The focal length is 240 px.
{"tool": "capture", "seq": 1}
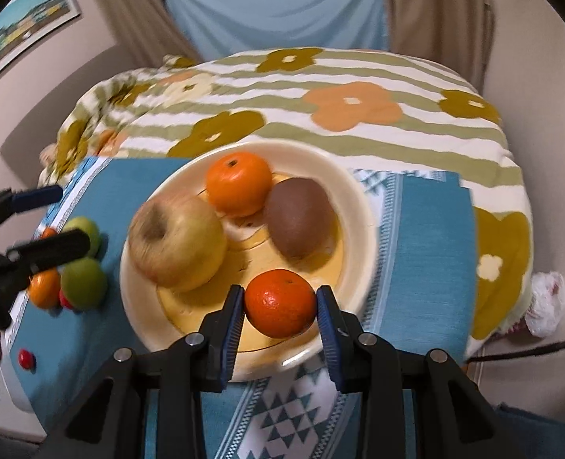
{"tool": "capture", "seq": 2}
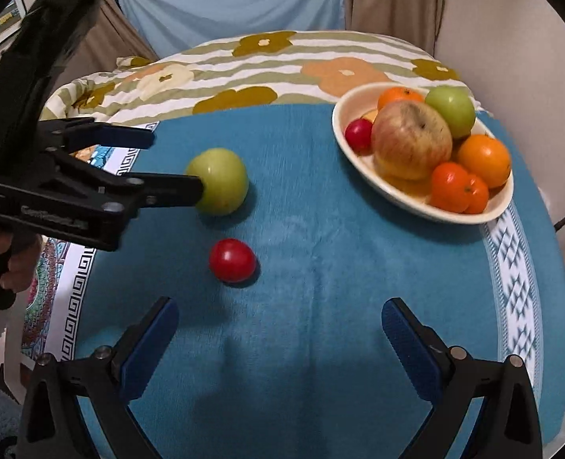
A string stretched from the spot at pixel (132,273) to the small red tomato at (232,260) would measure 112 millimetres.
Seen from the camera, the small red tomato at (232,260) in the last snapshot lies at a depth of 163 millimetres.
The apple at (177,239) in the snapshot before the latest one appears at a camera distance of 135 millimetres.
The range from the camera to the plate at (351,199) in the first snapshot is 170 millimetres.
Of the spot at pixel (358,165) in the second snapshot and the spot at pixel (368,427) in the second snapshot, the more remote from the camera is the spot at pixel (358,165) in the second snapshot.
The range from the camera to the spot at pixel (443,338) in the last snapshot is 138 millimetres.
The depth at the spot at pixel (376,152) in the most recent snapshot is 182 millimetres.
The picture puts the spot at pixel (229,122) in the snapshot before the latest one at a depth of 651 millimetres.
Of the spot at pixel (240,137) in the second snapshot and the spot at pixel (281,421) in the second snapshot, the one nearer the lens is the spot at pixel (281,421) in the second snapshot.
